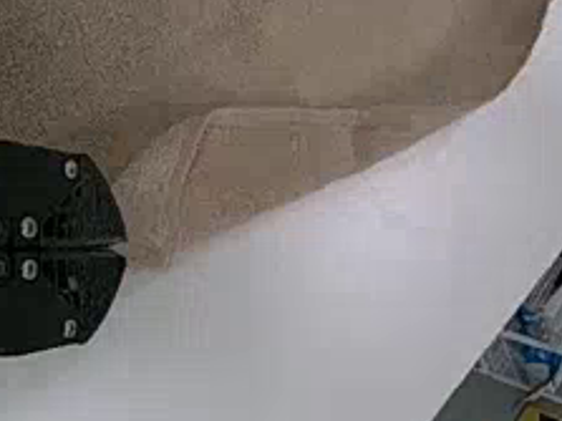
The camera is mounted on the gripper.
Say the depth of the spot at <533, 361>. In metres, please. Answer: 1.491
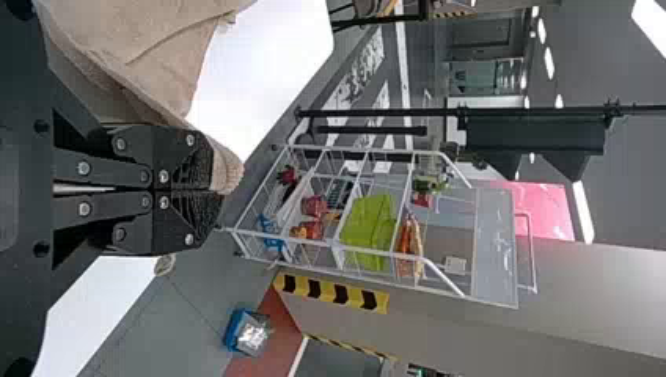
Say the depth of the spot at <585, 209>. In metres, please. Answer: 5.058
